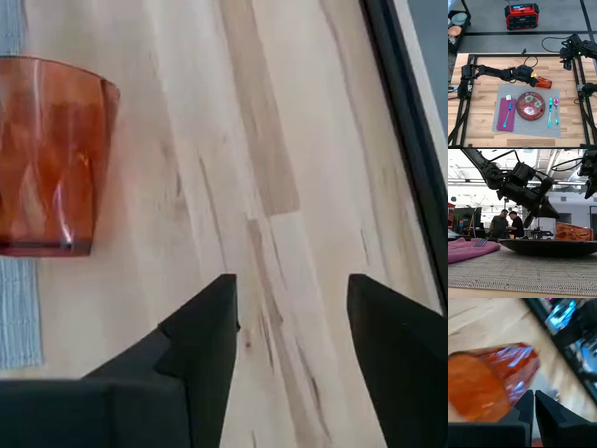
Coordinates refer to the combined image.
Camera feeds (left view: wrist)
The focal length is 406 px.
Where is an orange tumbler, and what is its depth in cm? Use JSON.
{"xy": [40, 156], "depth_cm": 23.2}
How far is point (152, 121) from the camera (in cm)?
31.6
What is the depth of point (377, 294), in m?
0.091
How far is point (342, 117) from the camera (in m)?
0.338
